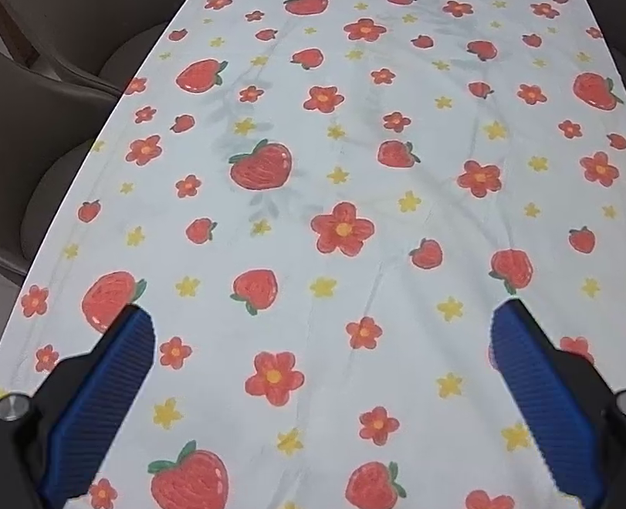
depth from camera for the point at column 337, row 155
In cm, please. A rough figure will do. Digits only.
58
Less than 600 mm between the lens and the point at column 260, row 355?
Yes.
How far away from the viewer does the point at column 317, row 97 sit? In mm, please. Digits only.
631
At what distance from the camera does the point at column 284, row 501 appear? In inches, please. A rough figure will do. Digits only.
15
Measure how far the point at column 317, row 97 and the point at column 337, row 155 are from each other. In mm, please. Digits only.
112
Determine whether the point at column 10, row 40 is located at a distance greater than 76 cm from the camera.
Yes.
